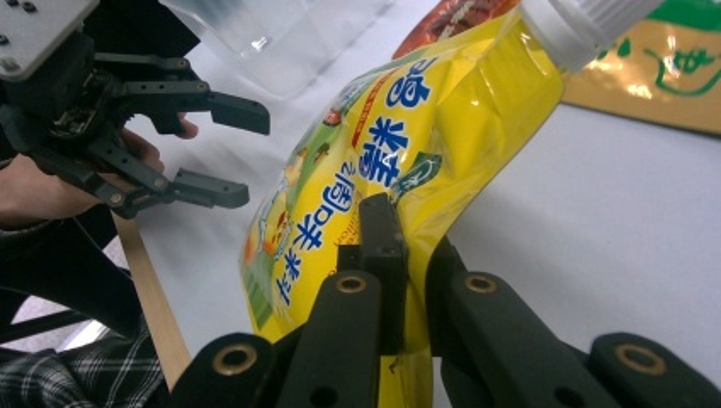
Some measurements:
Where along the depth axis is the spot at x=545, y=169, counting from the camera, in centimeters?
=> It's roughly 18.6 cm from the lens.
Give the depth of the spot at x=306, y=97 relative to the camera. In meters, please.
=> Around 0.307 m.
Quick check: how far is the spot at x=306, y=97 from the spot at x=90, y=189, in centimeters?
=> Estimated: 16.9 cm.
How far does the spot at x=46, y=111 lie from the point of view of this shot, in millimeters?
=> Its depth is about 197 mm.
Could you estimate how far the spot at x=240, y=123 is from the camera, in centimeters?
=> Looks like 24.5 cm.
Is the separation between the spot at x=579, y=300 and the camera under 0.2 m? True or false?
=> true
